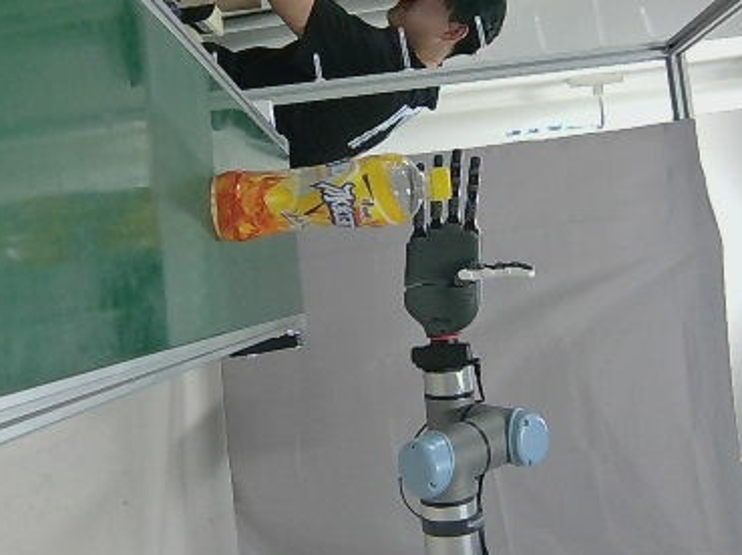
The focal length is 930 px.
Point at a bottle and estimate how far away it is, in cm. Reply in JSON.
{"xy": [366, 192], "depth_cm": 87.3}
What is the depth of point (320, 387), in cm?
169.2
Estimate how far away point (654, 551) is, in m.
1.66
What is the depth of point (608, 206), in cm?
170.5
